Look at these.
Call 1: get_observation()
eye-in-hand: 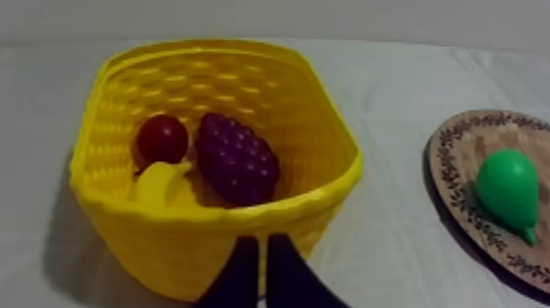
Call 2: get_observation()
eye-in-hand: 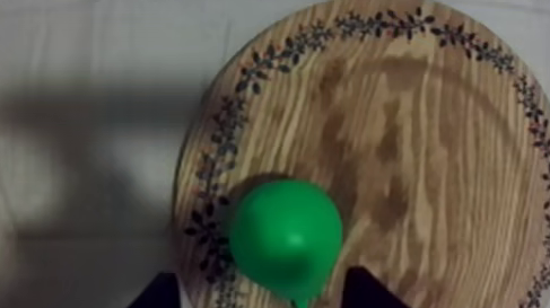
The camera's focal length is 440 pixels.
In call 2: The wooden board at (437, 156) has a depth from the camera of 31.1 centimetres.
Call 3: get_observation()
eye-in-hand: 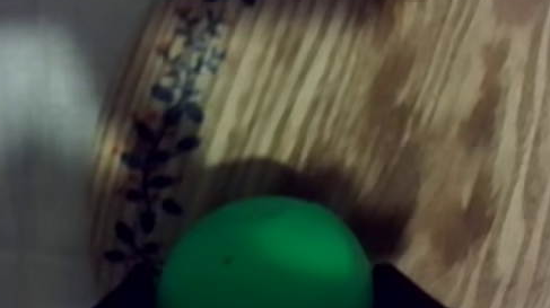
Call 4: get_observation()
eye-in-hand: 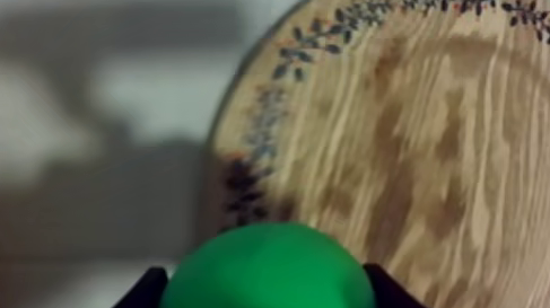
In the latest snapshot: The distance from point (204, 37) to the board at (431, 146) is 14.7 centimetres.
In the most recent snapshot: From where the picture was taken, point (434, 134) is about 25.1 centimetres away.
